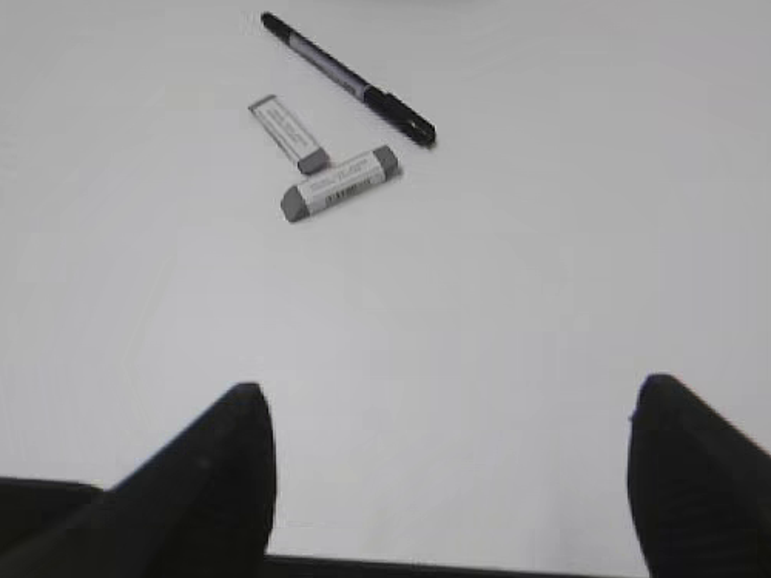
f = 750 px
What's the horizontal offset of the pen at x=373, y=97 from the tool tip in this view? No need to be exact.
Maybe 4 centimetres left.
How far away along the pointing direction is the pen at x=373, y=97 from the gripper fingertips? No need to be exact.
33 centimetres or so.
